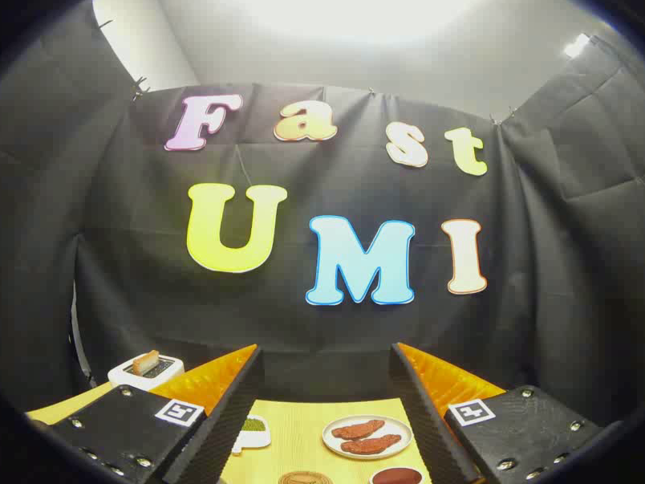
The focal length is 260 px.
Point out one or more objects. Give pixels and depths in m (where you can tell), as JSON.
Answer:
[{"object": "small white dish", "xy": [253, 437]}, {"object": "white plate", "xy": [367, 437], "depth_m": 0.416}, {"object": "white toaster", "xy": [147, 371], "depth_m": 0.414}, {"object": "light wooden table", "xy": [298, 447]}]

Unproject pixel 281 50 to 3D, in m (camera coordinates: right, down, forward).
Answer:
(-0.260, -1.315, 1.150)

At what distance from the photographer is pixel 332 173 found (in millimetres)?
815

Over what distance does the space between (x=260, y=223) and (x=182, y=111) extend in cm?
64.8

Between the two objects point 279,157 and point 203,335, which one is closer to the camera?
point 203,335

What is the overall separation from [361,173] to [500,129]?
0.850 m

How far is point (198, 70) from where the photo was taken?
130.4 centimetres

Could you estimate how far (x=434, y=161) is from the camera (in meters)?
0.883

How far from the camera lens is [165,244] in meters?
0.704

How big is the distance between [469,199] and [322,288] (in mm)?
660

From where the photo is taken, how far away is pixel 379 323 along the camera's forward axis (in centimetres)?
72.9

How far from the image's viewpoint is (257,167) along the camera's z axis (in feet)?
2.596

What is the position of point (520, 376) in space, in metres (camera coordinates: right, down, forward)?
(0.712, 0.562, 0.622)

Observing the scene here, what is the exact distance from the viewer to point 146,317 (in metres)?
0.652

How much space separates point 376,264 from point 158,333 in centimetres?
71.9

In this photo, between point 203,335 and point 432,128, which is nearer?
point 203,335

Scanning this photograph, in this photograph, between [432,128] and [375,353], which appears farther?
[432,128]

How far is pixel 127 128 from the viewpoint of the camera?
0.762 metres
